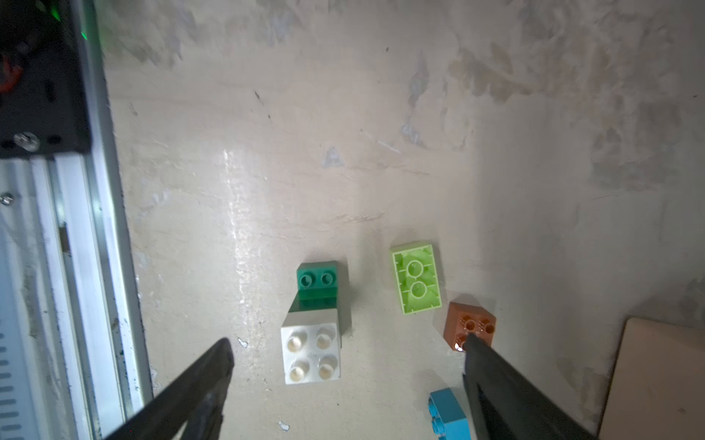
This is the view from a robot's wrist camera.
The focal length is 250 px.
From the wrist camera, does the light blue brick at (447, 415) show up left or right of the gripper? Right
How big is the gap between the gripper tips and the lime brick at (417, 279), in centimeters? About 11.8 cm
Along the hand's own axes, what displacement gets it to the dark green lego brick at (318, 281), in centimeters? 2.5 cm left, 4.1 cm down, 9.1 cm forward
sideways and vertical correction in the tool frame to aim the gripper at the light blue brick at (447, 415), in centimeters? 7.8 cm right, 13.4 cm down
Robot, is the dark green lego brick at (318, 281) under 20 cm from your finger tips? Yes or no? Yes
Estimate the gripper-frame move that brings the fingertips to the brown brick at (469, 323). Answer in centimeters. 9.7 cm right, 7.5 cm down, 8.4 cm forward
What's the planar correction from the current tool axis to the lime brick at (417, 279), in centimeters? 5.4 cm right, 4.2 cm down
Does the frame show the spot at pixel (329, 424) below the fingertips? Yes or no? Yes
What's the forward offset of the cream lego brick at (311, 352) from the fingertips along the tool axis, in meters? About 0.030 m
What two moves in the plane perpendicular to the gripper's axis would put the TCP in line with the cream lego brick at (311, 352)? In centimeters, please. 2.2 cm left, 3.7 cm down
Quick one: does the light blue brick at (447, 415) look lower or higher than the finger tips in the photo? Lower
